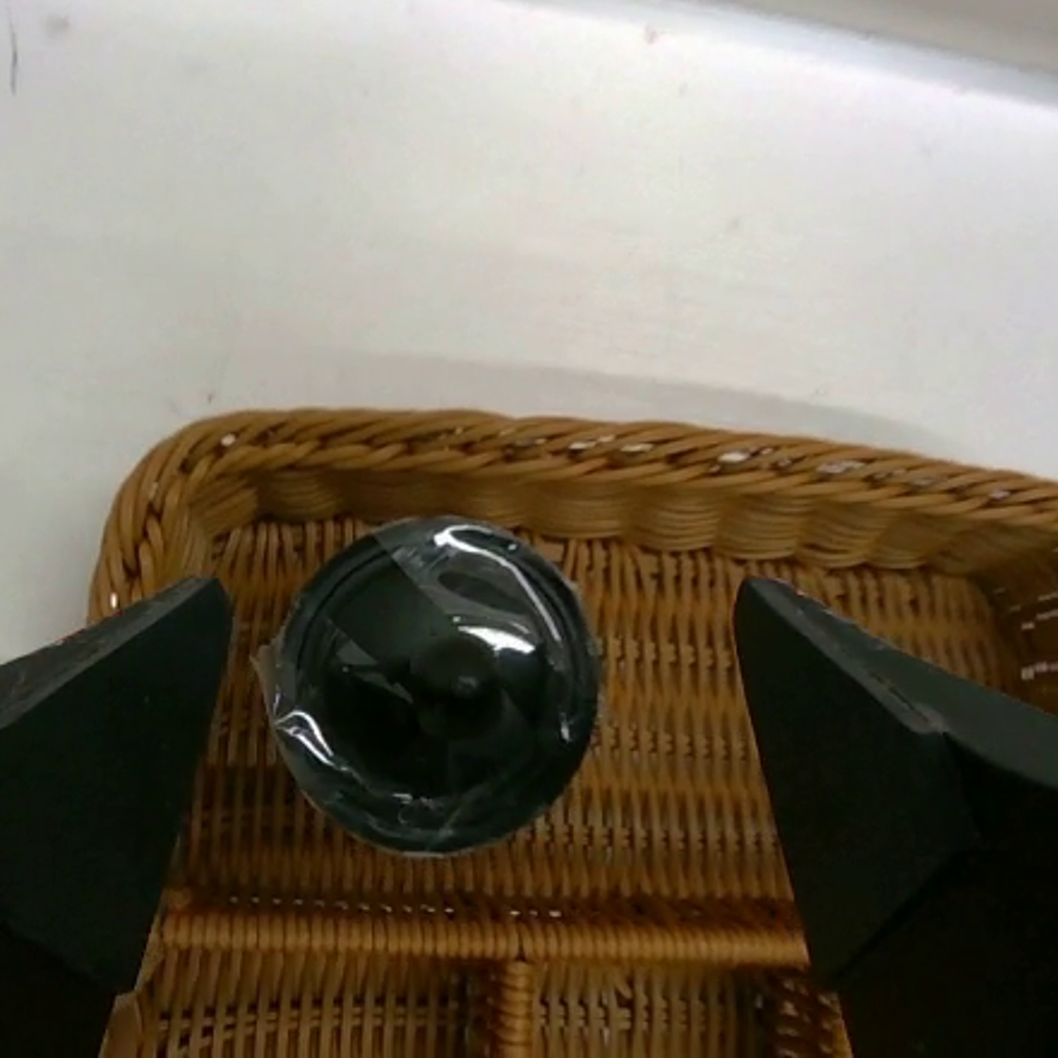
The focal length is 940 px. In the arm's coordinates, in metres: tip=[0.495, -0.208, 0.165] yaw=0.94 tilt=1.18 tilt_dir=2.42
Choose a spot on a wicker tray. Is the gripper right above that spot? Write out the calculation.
Wicker tray: at (629, 927)
Going straight down, the gripper lands at: (456, 622)
Gap right in the picture ≈ 0.052 m
Gap up in the picture ≈ -0.064 m
Picture right, in the arm's axes = (cos(yaw), sin(yaw)) = (cos(0.94), sin(0.94)) = (0.590, 0.808)
Picture up, in the arm's axes = (-sin(yaw), cos(yaw)) = (-0.808, 0.590)
Move = gap right * picture right + gap up * picture up = 0.052 * (0.590, 0.808) + (-0.064) * (-0.808, 0.590) = (0.082, 0.004) m
Goal = tip + move = (0.495, -0.208) + (0.082, 0.004) = (0.577, -0.204) m
Length of the move = sqrt(0.082^2 + 0.004^2) = 0.082 m
Lined up (within 0.02 m)? 0.082 >= 0.02, so no
